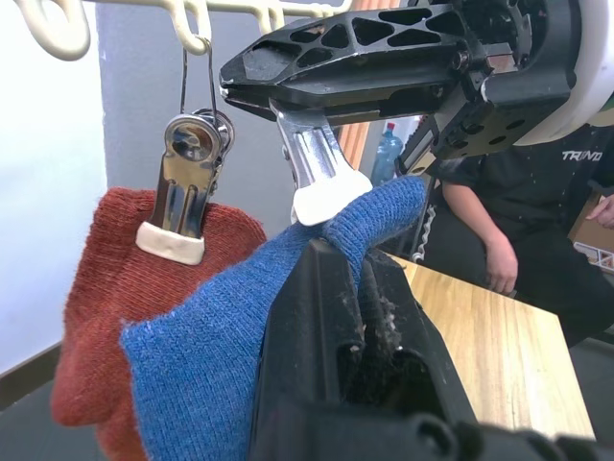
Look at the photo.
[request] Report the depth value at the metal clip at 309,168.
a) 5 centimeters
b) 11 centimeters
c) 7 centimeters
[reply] b
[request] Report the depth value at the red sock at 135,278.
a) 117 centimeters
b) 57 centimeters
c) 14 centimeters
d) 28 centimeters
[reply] c
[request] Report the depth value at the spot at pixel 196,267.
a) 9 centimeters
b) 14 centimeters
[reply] b
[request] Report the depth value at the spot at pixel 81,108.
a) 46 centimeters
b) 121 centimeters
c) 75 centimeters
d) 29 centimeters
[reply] c
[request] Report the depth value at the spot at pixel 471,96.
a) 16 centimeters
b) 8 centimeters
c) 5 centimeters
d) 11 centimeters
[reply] d
